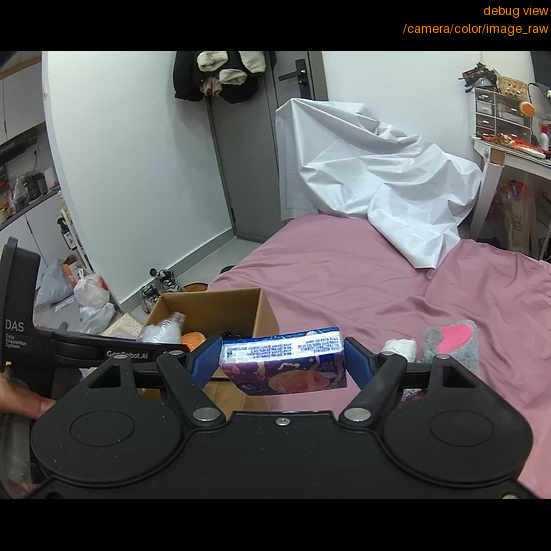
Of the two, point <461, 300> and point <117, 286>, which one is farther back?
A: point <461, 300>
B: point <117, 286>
B: point <117, 286>
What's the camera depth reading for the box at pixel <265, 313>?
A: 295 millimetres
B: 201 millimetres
A: 295 millimetres
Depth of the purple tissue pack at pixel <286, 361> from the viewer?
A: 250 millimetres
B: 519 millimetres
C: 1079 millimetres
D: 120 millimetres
D: 120 millimetres
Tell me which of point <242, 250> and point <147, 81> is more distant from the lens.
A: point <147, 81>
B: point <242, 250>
B: point <242, 250>
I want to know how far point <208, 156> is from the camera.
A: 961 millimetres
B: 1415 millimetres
B: 1415 millimetres
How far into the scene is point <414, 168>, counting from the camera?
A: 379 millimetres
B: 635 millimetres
B: 635 millimetres
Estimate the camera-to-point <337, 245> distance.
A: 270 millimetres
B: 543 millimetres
B: 543 millimetres
